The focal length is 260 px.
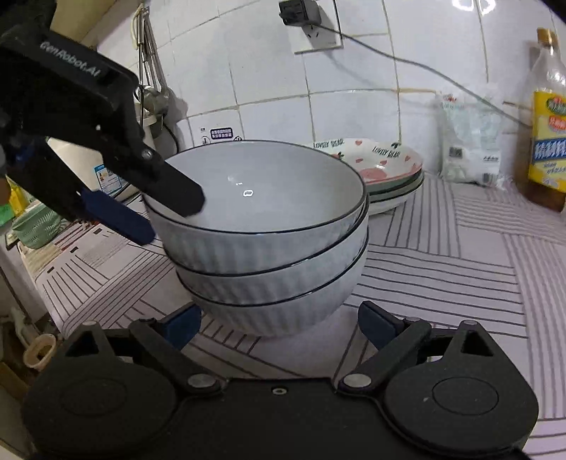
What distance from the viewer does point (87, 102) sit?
0.226ft

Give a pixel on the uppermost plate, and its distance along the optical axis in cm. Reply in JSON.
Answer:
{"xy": [385, 159], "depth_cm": 33.0}

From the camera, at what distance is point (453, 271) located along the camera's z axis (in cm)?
17.7

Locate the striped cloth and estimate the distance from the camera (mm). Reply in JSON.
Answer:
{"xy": [460, 268], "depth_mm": 179}

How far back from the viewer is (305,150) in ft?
0.51

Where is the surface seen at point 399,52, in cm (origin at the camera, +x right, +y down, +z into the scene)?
(17.9, -29.2, 28.5)

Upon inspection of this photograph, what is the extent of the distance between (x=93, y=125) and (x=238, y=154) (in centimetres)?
9.8

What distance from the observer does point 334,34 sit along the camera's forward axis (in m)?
0.31

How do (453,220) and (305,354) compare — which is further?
(453,220)

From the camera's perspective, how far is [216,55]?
41.4cm

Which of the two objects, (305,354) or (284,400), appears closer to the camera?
(284,400)

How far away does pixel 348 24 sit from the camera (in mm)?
291

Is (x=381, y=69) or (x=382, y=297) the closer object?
(x=382, y=297)

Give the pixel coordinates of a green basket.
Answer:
[35, 226]

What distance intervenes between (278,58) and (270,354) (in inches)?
17.84

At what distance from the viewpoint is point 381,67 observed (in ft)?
1.03

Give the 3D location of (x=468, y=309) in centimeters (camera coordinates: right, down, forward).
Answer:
(13.0, 4.3, 14.5)

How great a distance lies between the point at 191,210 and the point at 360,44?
38.5 centimetres

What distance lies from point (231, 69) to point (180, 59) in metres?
0.15

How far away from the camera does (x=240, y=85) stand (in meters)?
0.44

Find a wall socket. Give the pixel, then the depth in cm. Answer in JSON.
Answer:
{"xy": [314, 28], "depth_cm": 31.0}
